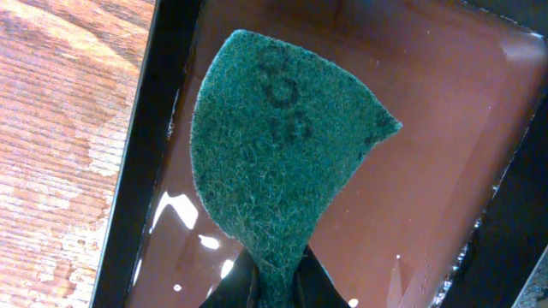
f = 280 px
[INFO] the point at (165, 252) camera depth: 146mm
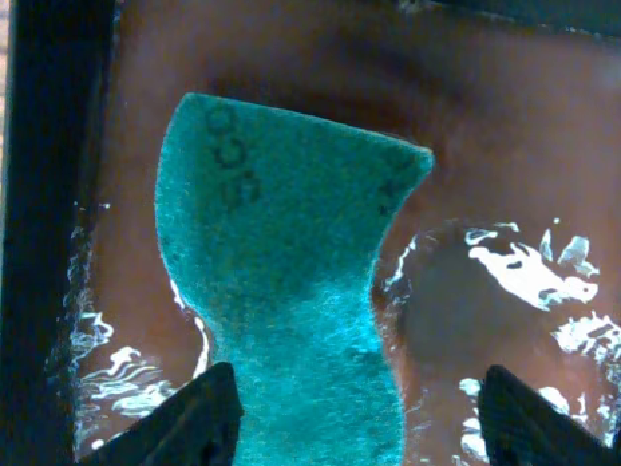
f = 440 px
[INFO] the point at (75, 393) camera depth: 138mm
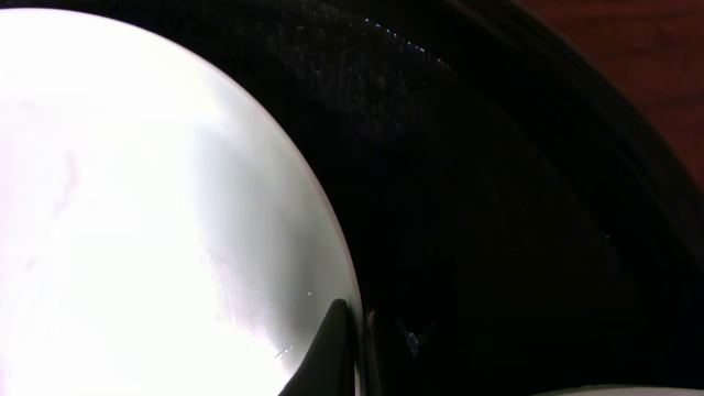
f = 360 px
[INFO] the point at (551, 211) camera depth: 108mm
